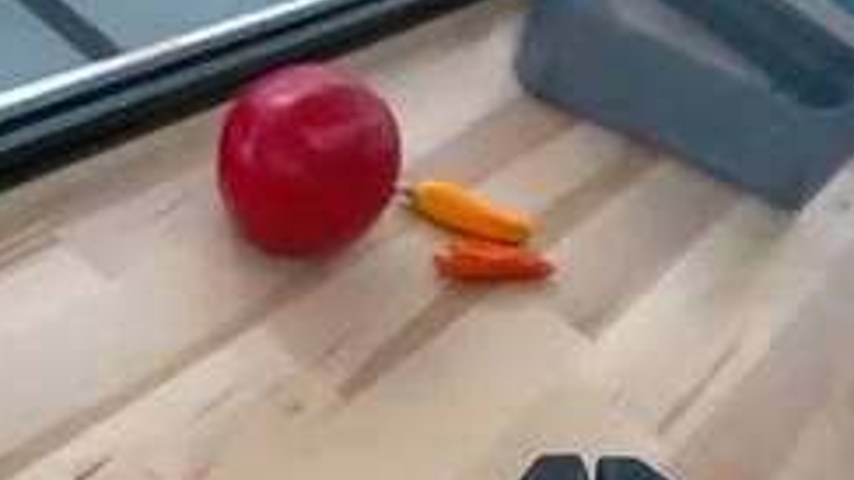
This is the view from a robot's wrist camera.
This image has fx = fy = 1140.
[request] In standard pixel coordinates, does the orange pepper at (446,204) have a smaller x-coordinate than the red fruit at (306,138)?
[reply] No.
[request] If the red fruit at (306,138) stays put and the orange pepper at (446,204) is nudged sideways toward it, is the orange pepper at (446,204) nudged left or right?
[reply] Left.
